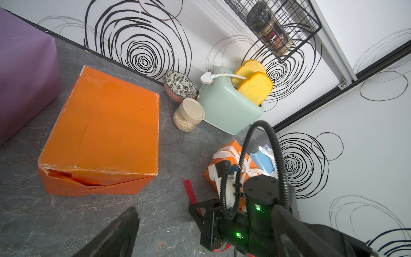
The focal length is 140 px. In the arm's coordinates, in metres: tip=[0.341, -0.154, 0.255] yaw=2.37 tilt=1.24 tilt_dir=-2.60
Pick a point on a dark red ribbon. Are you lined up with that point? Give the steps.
Dark red ribbon: at (190, 191)
Where the gripper would land, going straight down: (117, 238)
Offset right in the picture ~ 0.139 m
Offset up in the picture ~ 0.101 m
Picture right, in the arm's axes = (cos(yaw), sin(yaw)) = (cos(2.37), sin(2.37)) = (-0.717, 0.697)
Picture up, in the arm's axes = (-sin(yaw), cos(yaw)) = (-0.697, -0.717)
Move = offset right * picture right + offset up * picture up = 0.139 * (-0.717, 0.697) + 0.101 * (-0.697, -0.717) = (-0.170, 0.024) m
Goal = tip + move = (0.341, -0.154) + (-0.170, 0.024) = (0.171, -0.130) m
Length of the move = sqrt((-0.170)**2 + 0.024**2) = 0.172 m
Lined up (within 0.02 m)? 0.172 >= 0.02, so no
